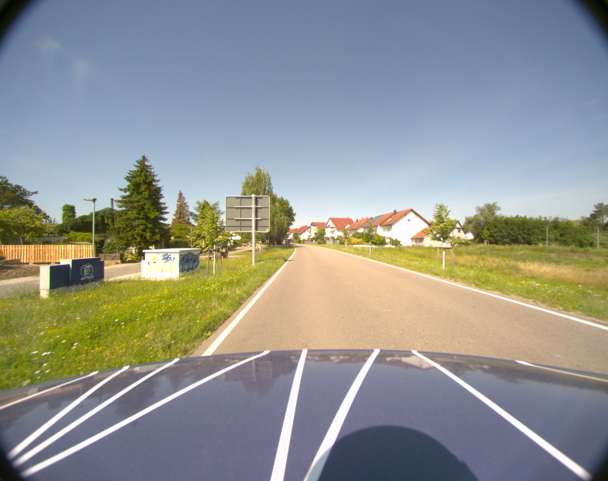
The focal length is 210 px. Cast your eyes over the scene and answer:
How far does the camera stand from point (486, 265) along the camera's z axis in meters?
27.4

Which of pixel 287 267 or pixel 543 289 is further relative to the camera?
pixel 543 289

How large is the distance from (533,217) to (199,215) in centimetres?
8908

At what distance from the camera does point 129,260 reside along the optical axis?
24.5 m

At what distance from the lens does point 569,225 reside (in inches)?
2192

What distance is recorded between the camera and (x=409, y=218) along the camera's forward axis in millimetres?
59265

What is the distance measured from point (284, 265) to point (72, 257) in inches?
954

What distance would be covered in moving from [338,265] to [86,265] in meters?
13.3

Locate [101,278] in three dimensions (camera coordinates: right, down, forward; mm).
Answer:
(-10905, 1921, 11442)

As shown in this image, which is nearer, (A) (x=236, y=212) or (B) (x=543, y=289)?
(A) (x=236, y=212)

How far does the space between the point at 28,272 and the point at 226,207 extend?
16291 millimetres

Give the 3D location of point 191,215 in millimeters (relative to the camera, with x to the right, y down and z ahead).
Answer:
(-25739, -6087, 48249)

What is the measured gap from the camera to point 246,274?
32.2 feet

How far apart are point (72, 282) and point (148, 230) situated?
62.8ft

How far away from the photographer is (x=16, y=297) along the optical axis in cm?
918

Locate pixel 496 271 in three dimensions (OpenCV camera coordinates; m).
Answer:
(21.62, 3.23, 24.18)

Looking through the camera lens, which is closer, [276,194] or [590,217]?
[276,194]

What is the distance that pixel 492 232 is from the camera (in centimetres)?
6288

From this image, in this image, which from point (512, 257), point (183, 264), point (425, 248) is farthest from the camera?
point (425, 248)

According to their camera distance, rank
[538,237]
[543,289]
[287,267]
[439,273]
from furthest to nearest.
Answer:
[538,237] > [543,289] > [287,267] > [439,273]

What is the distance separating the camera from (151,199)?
2777 centimetres

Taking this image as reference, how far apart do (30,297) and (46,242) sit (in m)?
24.2

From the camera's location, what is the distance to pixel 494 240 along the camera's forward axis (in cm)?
6243
